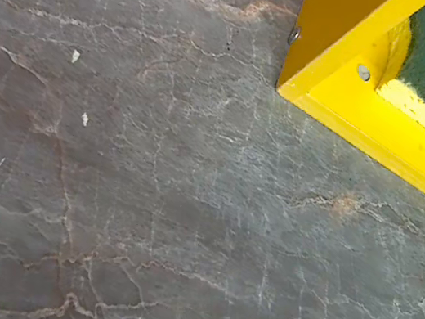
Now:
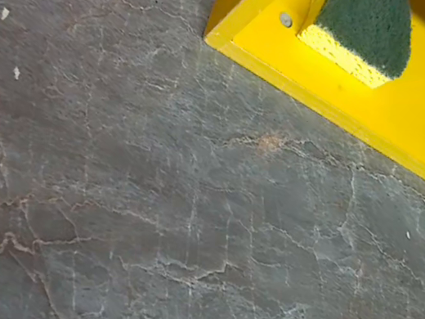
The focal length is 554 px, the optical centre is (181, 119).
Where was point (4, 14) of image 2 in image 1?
[74, 56]
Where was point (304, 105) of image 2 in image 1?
[381, 164]
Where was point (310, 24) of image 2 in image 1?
[392, 78]
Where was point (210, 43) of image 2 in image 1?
[283, 95]
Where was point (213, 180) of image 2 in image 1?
[286, 244]
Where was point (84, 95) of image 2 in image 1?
[153, 145]
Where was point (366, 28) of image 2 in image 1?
out of view
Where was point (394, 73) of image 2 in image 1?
out of view
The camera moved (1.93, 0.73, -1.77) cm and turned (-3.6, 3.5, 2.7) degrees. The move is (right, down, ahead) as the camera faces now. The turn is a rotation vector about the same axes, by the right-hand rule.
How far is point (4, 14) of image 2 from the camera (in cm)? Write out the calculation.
Match in image 1: (74, 56)
Lens distortion: small, but non-square pixels can throw off triangulation
Depth ≈ 26.6 cm
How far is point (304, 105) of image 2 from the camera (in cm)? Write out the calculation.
Match in image 1: (381, 164)
Lens distortion: small
Corrected for the turn = (381, 164) rotated by (3.6, -3.5, -2.7) degrees = (344, 120)
Shift in x = 344 - 304 = 40 px
Pixels from centre = 344 - 181 = 163 px
Depth = (focal length · move right - pixels from centre · move ahead) / shift = (554 · 1.93 - 163 · (-1.77)) / 40 = (1069.22 - (-288.51)) / 40 = 1357.73 / 40 = 33.9 cm
